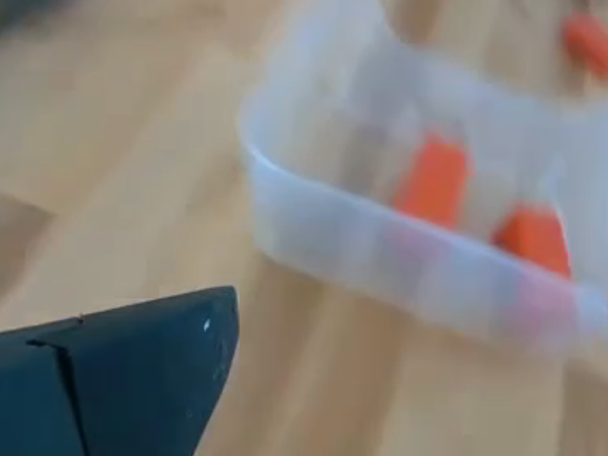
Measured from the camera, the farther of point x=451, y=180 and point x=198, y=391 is point x=451, y=180.
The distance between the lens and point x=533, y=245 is 10.9 inches.
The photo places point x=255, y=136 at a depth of 9.1 inches.
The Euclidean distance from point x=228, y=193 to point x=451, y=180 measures 4.8 inches.
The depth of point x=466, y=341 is 10.9 inches.
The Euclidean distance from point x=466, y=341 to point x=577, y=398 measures 2.6 inches.
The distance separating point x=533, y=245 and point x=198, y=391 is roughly 9.1 inches.
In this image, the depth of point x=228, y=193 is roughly 11.8 inches.
